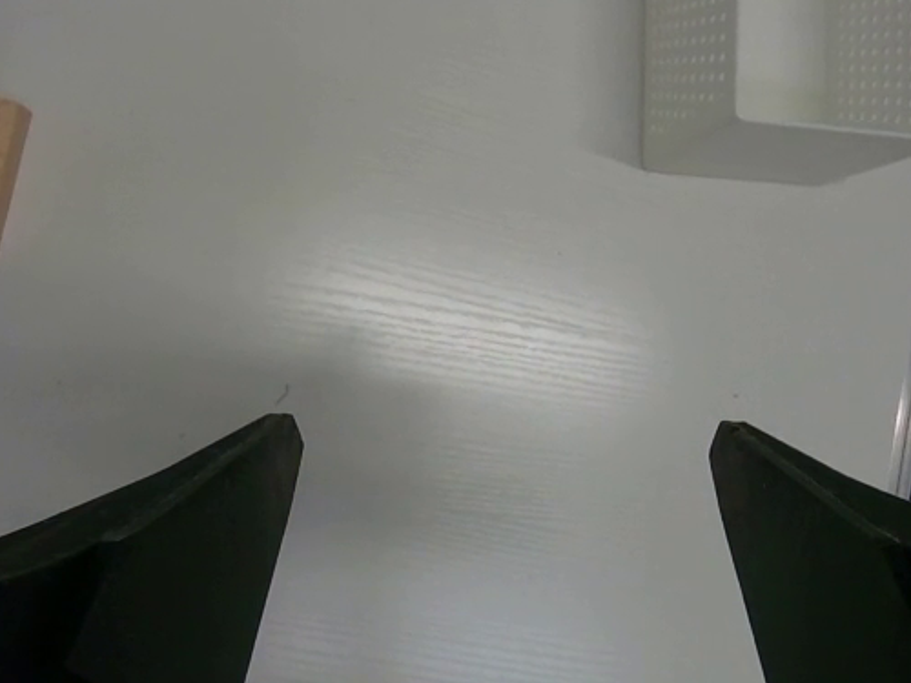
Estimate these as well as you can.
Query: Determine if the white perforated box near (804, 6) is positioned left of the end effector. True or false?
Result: False.
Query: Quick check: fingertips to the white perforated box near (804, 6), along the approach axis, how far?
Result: 13.5 in.
